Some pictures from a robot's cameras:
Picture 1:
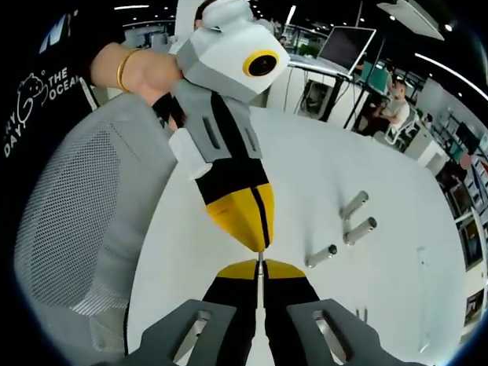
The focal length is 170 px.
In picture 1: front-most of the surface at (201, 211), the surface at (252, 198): the surface at (252, 198)
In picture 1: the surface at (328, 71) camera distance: 41.2 cm
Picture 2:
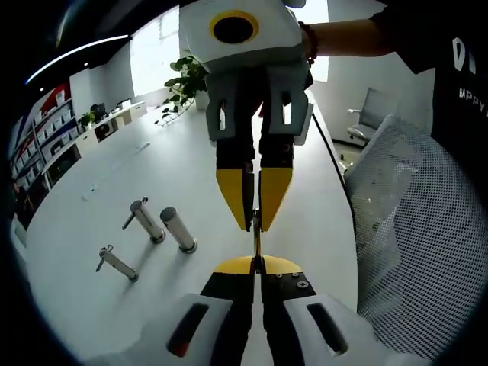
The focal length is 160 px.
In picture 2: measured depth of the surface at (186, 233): 16.5 cm
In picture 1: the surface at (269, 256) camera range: 20.9 cm
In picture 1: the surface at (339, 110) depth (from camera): 165.3 cm
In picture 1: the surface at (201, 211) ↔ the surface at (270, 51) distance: 22.2 cm
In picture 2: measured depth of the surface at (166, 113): 60.3 cm
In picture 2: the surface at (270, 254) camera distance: 17.8 cm
